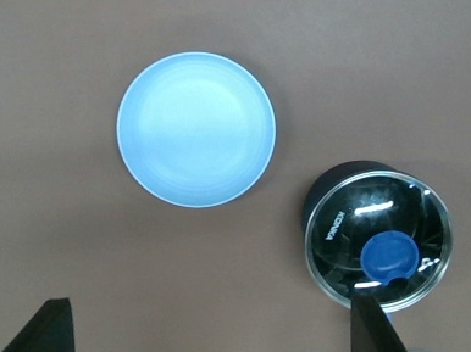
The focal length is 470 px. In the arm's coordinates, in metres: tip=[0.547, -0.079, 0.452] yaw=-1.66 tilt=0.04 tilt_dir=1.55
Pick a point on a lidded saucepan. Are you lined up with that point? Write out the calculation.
Lidded saucepan: at (380, 235)
Going straight down, the gripper lands at: (245, 138)
Gap right in the picture ≈ 0.148 m
Gap up in the picture ≈ -0.093 m
Picture right, in the arm's axes = (cos(yaw), sin(yaw)) = (cos(-1.66), sin(-1.66)) = (-0.089, -0.996)
Picture up, in the arm's axes = (-sin(yaw), cos(yaw)) = (0.996, -0.089)
Move = gap right * picture right + gap up * picture up = 0.148 * (-0.089, -0.996) + (-0.093) * (0.996, -0.089) = (-0.106, -0.139) m
Target = tip + move = (0.547, -0.079) + (-0.106, -0.139) = (0.441, -0.218) m
Length of the move = sqrt((-0.106)^2 + (-0.139)^2) = 0.175 m
Lined up (within 0.02 m)? 0.175 >= 0.02, so no
